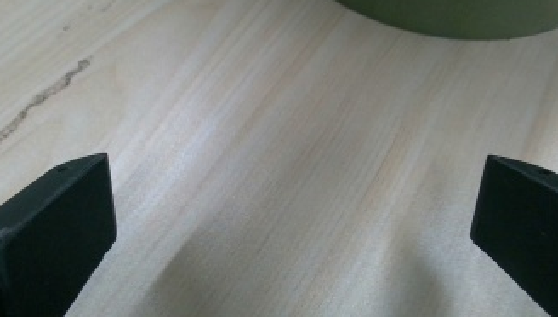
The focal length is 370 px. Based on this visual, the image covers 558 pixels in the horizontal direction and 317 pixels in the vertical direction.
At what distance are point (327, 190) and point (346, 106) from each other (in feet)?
0.12

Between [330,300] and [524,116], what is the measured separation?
0.10m

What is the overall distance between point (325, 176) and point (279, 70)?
48mm

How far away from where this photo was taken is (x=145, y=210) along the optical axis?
122 mm

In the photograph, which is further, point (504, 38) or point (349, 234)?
point (504, 38)

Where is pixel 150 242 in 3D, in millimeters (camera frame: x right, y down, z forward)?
(-41, 27, 117)

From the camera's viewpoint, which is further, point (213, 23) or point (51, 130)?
point (213, 23)

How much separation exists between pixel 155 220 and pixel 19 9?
12.5 cm

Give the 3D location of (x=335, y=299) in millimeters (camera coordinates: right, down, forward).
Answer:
(17, 42, 112)

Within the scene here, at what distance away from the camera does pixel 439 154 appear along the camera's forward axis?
134mm

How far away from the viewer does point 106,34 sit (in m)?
0.15

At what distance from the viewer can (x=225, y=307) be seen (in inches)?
4.34

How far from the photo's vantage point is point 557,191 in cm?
7.3

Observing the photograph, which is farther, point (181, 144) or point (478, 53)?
point (478, 53)

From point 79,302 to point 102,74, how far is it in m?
0.09

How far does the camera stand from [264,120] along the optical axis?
0.453ft

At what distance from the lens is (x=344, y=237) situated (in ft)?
0.39

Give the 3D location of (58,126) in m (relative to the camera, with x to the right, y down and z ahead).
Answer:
(-0.083, -0.012, 0.134)

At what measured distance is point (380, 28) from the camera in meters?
0.16

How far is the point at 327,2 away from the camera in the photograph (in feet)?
0.54

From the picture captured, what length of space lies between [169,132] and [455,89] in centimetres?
11.1
